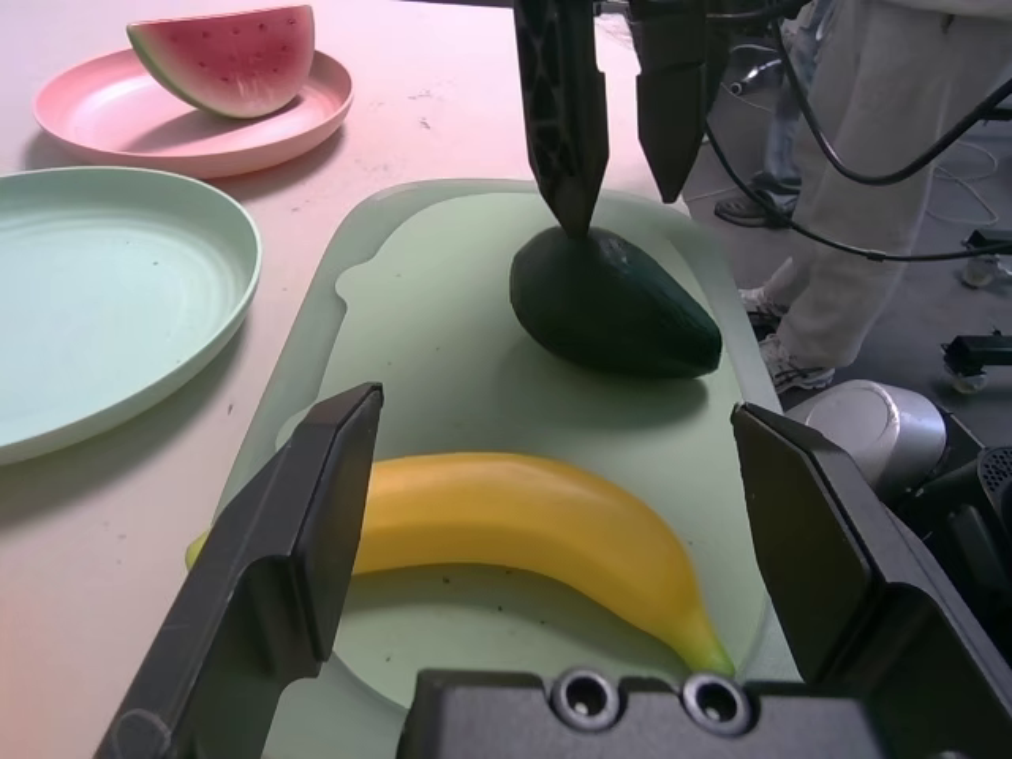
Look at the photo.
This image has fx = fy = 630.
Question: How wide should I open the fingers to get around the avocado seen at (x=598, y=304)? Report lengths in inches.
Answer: About 2.2 in.

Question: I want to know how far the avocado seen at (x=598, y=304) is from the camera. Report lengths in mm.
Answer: About 263 mm.

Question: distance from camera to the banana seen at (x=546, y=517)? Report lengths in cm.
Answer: About 20.0 cm.

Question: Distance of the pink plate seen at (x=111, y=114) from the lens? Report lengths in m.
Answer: About 0.446 m.

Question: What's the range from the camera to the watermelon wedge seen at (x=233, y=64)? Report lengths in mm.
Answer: About 415 mm.

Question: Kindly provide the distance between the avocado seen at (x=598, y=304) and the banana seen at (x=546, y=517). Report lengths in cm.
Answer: About 10.3 cm.

